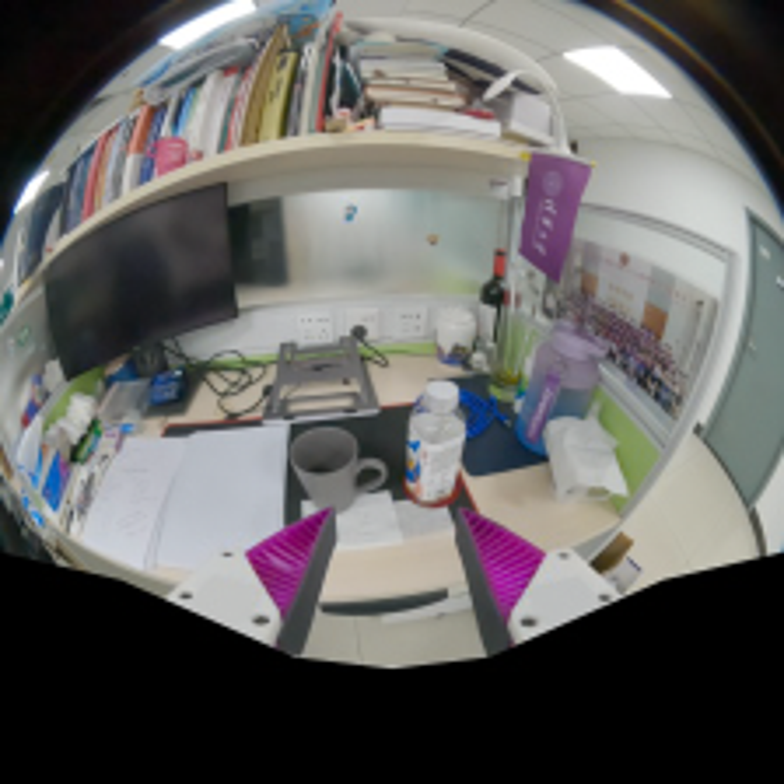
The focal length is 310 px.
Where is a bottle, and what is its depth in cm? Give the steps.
Position in the image: (435, 428)
Edges: (407, 444), (463, 444)
Size in the image = 463 - 407 = 56 px
Real size ≈ 6.6 cm
Depth = focal length × real size / size in the image = 310 × 6.6 / 56 = 36.5 cm
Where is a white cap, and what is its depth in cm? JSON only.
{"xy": [439, 397], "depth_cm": 32.2}
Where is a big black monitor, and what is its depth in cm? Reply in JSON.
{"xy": [152, 274], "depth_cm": 45.4}
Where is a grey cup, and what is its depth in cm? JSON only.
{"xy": [327, 463], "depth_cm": 41.8}
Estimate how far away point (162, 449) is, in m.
0.461
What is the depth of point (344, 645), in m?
0.849
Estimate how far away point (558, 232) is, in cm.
34.5
